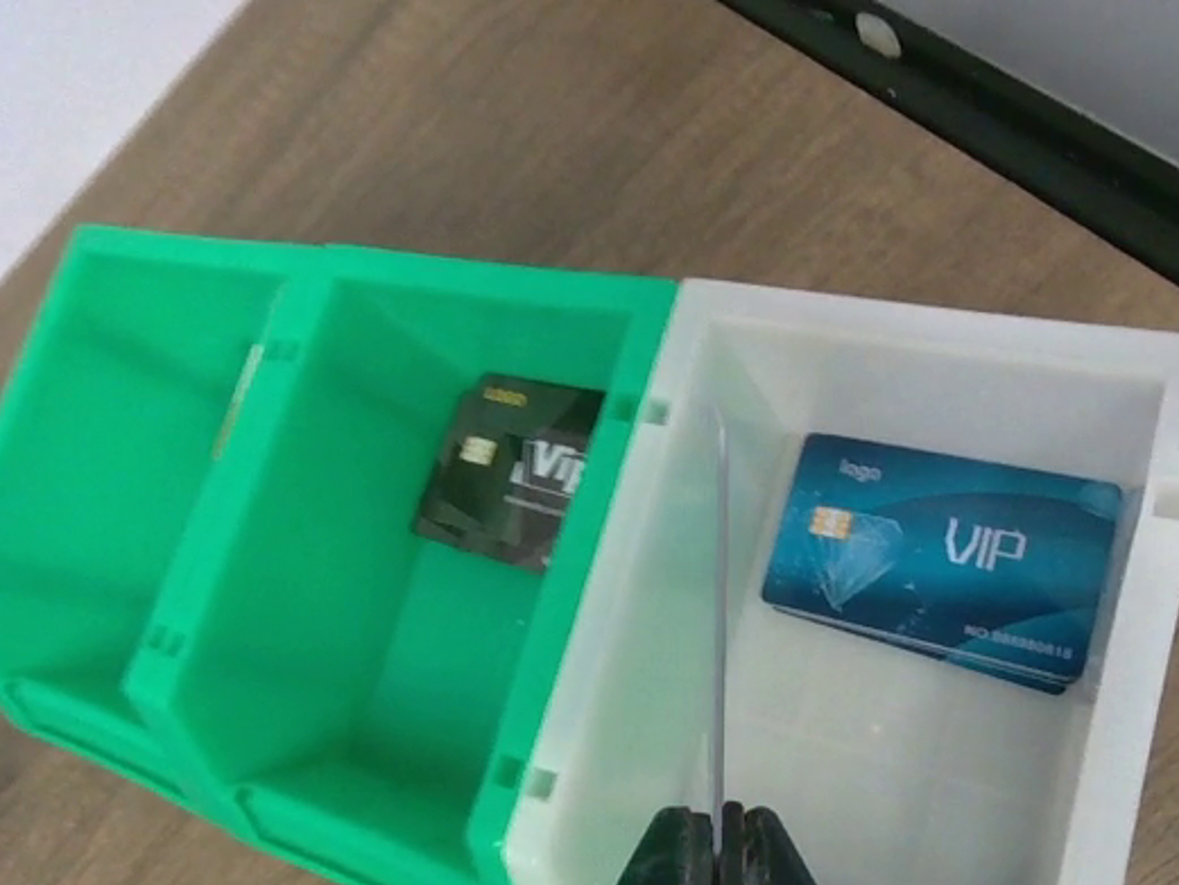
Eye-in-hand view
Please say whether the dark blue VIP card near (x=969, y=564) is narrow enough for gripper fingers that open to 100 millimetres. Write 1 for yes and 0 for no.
1
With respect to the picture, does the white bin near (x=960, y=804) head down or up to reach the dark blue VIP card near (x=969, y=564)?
up
